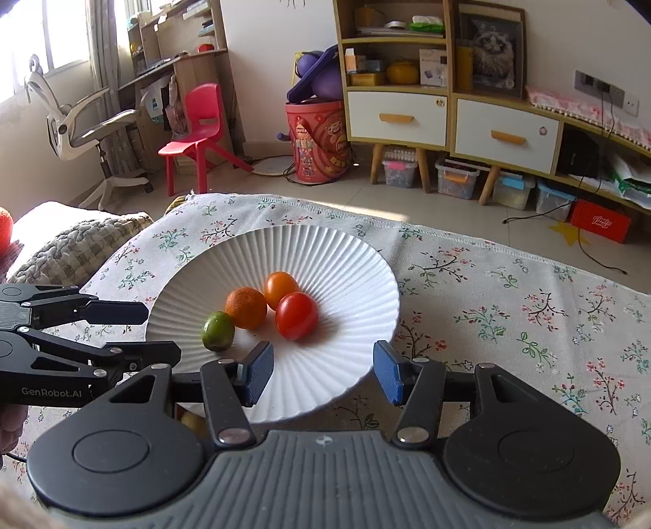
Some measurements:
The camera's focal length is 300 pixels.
[INFO] distant one of point [250, 32], the smooth orange fruit at [281, 283]: point [250, 32]
[INFO] range offset point [230, 106] behind the knitted cushion at [77, 248] (millimetres): 1139
[INFO] camera range to point [221, 53] (millimetres): 1290
[INFO] closest between the white ribbed plate at [349, 260] and point [399, 147]: white ribbed plate at [349, 260]
[INFO] farther one between point [259, 101] and point [420, 346]: point [259, 101]
[INFO] lens-to-red tomato at [296, 315] distance (millimetres): 228
